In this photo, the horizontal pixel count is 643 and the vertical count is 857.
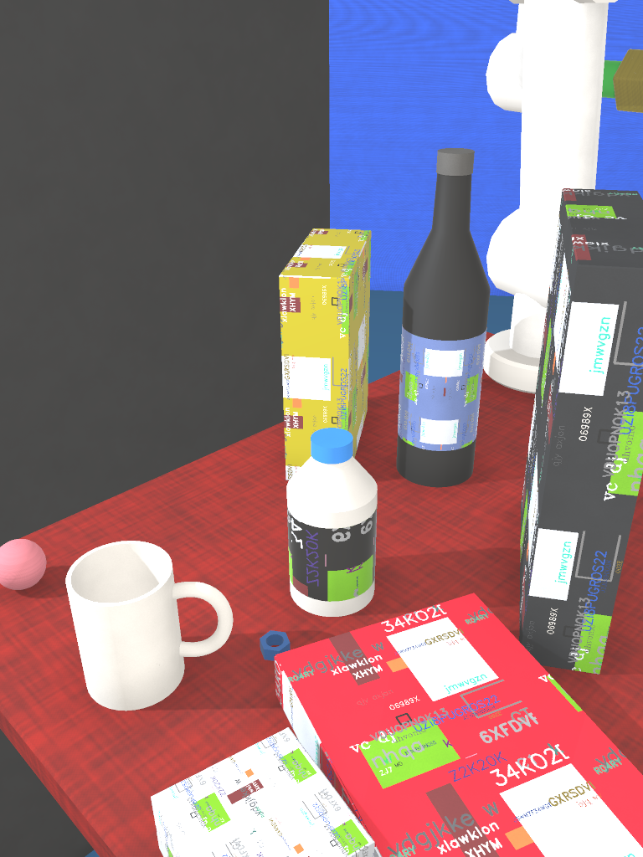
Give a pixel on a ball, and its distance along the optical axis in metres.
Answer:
[21, 564], 0.607 metres

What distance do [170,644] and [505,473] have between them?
394mm

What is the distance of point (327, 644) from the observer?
0.52 meters

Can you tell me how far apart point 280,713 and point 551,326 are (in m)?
0.33

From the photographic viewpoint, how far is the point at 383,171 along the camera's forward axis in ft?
12.48

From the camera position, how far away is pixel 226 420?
1266mm

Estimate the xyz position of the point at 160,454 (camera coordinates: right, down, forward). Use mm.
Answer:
(-243, 40, 1193)

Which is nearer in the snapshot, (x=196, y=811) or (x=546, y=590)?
(x=196, y=811)

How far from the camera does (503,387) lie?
95.3 cm

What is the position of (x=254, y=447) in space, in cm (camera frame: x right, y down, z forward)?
(-7.0, 2.0, 82.8)

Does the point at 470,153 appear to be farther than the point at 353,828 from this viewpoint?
Yes

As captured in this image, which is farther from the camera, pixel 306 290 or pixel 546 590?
pixel 306 290

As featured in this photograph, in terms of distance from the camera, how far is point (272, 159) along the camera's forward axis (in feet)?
3.79

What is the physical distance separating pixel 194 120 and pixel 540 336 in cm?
53.0

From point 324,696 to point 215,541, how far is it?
23.0cm

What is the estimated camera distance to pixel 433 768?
0.44 meters

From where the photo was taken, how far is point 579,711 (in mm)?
471

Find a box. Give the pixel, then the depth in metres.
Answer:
[325,339], 0.694 metres

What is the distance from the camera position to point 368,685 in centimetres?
49.1
